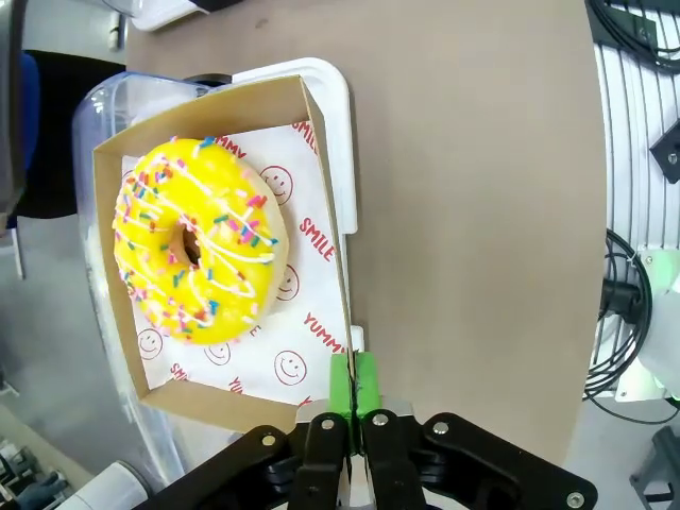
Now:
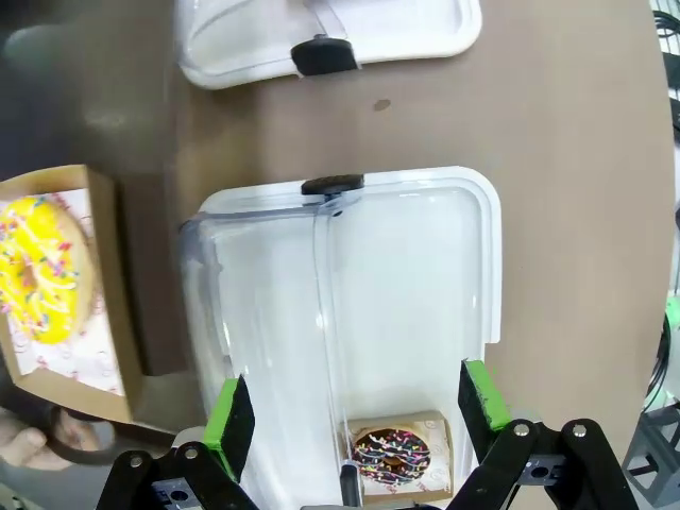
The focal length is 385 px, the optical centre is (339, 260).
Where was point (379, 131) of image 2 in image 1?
[259, 44]
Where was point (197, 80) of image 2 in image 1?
[139, 26]
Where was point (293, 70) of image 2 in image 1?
[196, 8]
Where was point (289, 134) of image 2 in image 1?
[198, 56]
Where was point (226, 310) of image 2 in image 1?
hidden
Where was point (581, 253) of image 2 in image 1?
[461, 145]
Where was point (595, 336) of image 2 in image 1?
[494, 251]
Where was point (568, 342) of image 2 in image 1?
[457, 253]
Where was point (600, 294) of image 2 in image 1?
[495, 197]
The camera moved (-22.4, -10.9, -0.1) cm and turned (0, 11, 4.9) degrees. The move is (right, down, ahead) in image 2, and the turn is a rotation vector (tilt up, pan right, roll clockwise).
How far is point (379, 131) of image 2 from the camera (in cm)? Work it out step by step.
Same point in image 1: (259, 44)
Lens distortion: too large to triangulate
Estimated depth ≈ 35.9 cm
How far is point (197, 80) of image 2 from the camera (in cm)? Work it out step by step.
Same point in image 1: (139, 26)
Lens distortion: too large to triangulate
Estimated depth ≈ 34.2 cm
